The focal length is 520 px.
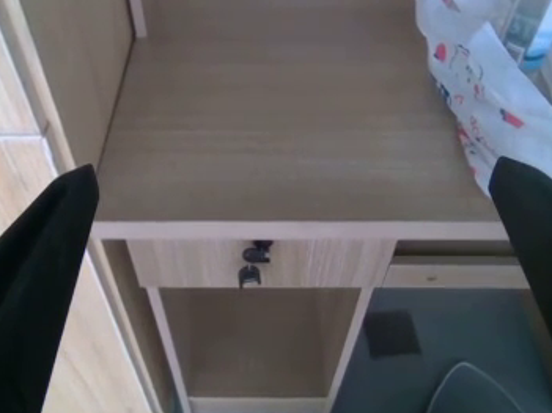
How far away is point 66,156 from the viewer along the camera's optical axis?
1.489ft

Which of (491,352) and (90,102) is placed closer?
(90,102)

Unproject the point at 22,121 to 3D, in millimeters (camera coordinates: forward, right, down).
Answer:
(404, -205, -69)

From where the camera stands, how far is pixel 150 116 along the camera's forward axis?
599 mm

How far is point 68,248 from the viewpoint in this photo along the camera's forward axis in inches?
4.38

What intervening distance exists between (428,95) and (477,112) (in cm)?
13.0

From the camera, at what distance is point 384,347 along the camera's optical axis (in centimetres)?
117.5

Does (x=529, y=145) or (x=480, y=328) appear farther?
(x=480, y=328)

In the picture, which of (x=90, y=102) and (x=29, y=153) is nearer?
(x=29, y=153)

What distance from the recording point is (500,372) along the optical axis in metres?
1.154

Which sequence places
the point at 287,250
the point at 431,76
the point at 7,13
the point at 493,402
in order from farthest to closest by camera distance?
1. the point at 493,402
2. the point at 431,76
3. the point at 287,250
4. the point at 7,13

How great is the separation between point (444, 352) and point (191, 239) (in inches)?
33.63

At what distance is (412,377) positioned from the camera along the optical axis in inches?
44.82

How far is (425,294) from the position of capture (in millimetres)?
1266

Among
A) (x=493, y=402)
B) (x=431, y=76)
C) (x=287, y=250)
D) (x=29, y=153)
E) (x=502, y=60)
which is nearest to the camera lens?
(x=29, y=153)

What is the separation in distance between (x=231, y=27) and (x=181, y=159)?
0.260 metres

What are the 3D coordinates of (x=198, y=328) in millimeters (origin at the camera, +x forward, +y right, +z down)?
(1057, -159, 254)

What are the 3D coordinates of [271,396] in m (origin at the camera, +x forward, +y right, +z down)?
(0.987, -0.009, 0.364)

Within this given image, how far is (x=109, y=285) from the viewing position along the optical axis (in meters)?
0.600

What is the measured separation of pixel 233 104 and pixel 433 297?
850mm

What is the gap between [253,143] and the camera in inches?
22.66

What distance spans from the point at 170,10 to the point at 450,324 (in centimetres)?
92.3

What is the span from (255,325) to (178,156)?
1.961 feet
